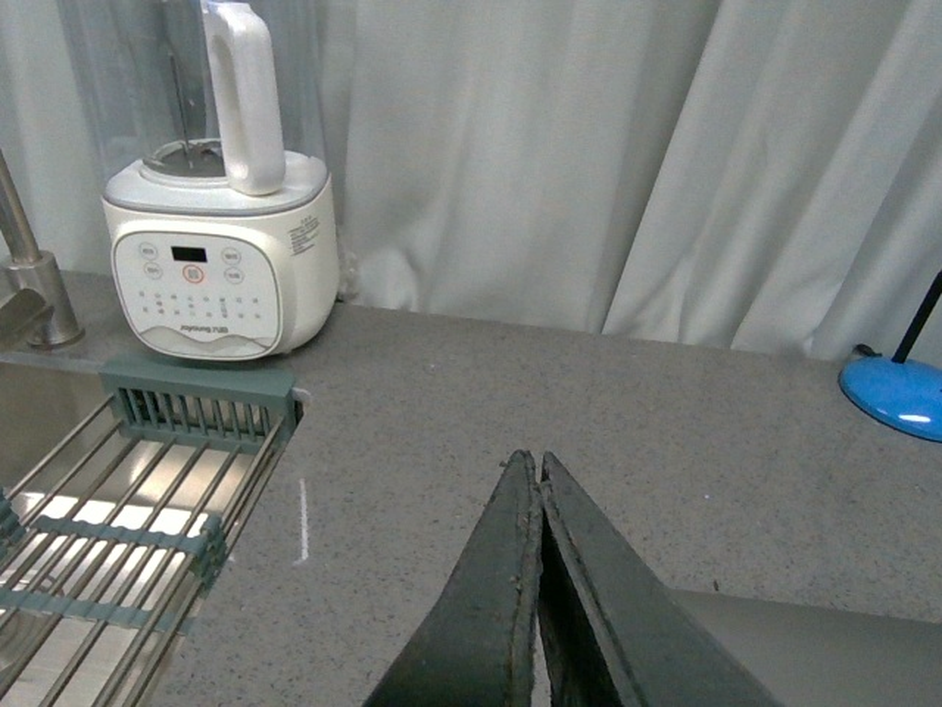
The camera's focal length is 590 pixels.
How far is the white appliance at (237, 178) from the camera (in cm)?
54.7
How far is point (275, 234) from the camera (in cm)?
53.5
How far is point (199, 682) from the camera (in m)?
0.345
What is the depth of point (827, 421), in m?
0.615
